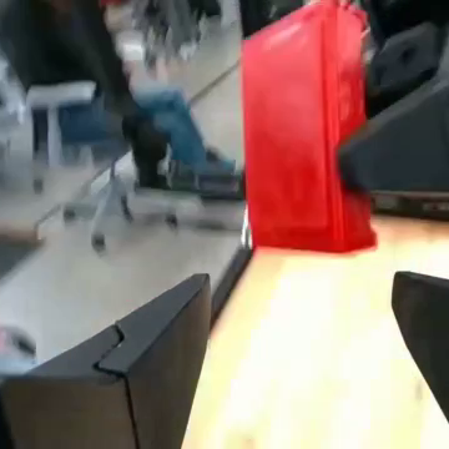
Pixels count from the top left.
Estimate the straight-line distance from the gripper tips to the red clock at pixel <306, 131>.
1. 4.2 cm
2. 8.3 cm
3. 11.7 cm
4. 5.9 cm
1
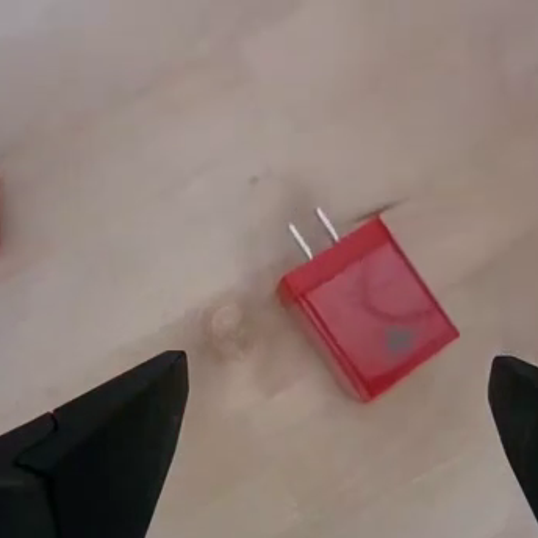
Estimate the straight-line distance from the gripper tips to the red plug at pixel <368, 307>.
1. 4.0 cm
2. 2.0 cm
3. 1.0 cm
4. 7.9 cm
4
